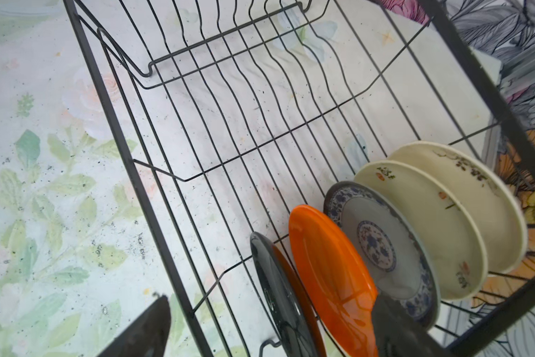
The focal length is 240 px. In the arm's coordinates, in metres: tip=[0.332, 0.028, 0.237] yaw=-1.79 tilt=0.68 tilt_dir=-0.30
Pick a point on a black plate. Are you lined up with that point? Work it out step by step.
Black plate: pixel (301, 339)
Where the gripper would land, going straight down: (259, 253)
Offset right in the image ≈ 0.030 m
Offset up in the image ≈ -0.050 m
Image right, in the arm's axes = (cos(yaw), sin(yaw)) = (cos(-1.79), sin(-1.79)) = (-0.217, -0.976)
Image up, in the arm's axes = (-sin(yaw), cos(yaw)) = (0.976, -0.217)
Move = offset right × image right + offset up × image up = 0.030 × (-0.217, -0.976) + (-0.050) × (0.976, -0.217) = (-0.055, -0.018) m
Goal = tip + move = (0.332, 0.028) + (-0.055, -0.018) = (0.277, 0.010) m
Distance to move = √((-0.055)² + (-0.018)²) = 0.058 m
Lined up (within 0.02 m)? 0.058 ≥ 0.02, so no
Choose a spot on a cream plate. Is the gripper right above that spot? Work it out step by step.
Cream plate: pixel (439, 219)
Where the gripper would land, going straight down: (259, 253)
Offset right in the image ≈ 0.162 m
Offset up in the image ≈ 0.035 m
Image right, in the arm's axes = (cos(yaw), sin(yaw)) = (cos(-1.79), sin(-1.79)) = (-0.217, -0.976)
Image up, in the arm's axes = (-sin(yaw), cos(yaw)) = (0.976, -0.217)
Move = offset right × image right + offset up × image up = 0.162 × (-0.217, -0.976) + 0.035 × (0.976, -0.217) = (-0.001, -0.166) m
Goal = tip + move = (0.332, 0.028) + (-0.001, -0.166) = (0.331, -0.138) m
Distance to move = √((-0.001)² + (-0.166)²) = 0.166 m
Lined up (within 0.02 m)? 0.166 ≥ 0.02, so no
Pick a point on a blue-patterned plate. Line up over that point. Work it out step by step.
Blue-patterned plate: pixel (371, 222)
Where the gripper would land, going straight down: (259, 253)
Offset right in the image ≈ 0.115 m
Offset up in the image ≈ 0.034 m
Image right, in the arm's axes = (cos(yaw), sin(yaw)) = (cos(-1.79), sin(-1.79)) = (-0.217, -0.976)
Image up, in the arm's axes = (-sin(yaw), cos(yaw)) = (0.976, -0.217)
Move = offset right × image right + offset up × image up = 0.115 × (-0.217, -0.976) + 0.034 × (0.976, -0.217) = (0.008, -0.120) m
Goal = tip + move = (0.332, 0.028) + (0.008, -0.120) = (0.340, -0.092) m
Distance to move = √(0.008² + (-0.120)²) = 0.120 m
Lined up before moving (within 0.02 m)? 0.120 ≥ 0.02, so no
